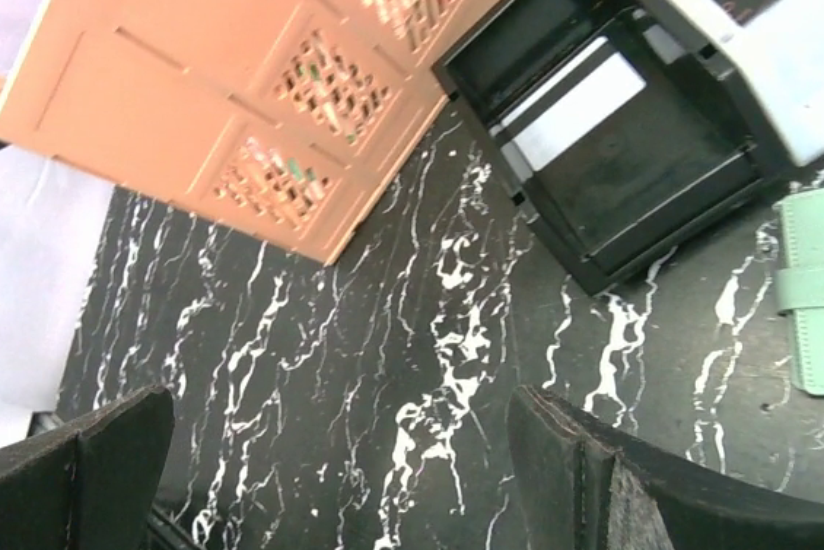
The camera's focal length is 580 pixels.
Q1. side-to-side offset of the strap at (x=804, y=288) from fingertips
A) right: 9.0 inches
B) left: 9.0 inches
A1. A) right: 9.0 inches

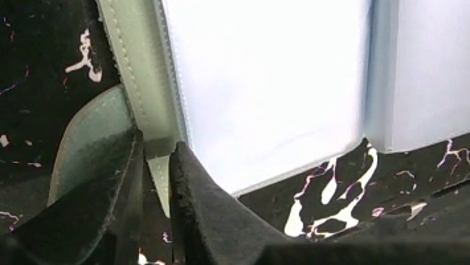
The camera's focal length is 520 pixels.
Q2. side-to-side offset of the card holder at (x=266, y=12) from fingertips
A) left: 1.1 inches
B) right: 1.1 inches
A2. B) right: 1.1 inches

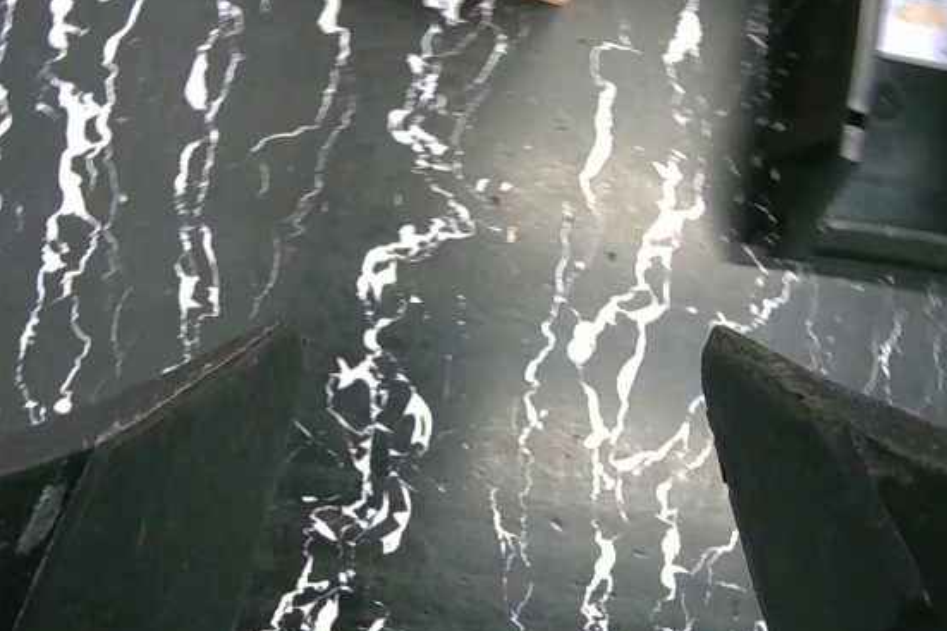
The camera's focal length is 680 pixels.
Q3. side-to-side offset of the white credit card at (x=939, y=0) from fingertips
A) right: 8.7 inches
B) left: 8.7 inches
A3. A) right: 8.7 inches

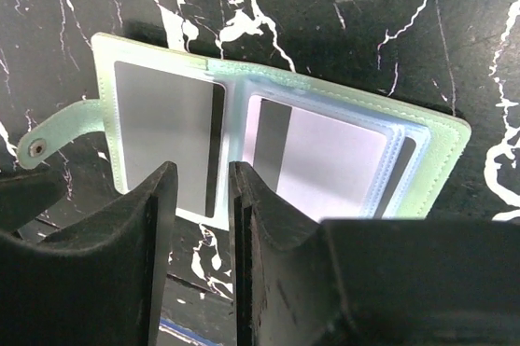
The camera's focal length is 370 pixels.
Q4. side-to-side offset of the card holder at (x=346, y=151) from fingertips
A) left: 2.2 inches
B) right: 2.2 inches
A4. B) right: 2.2 inches

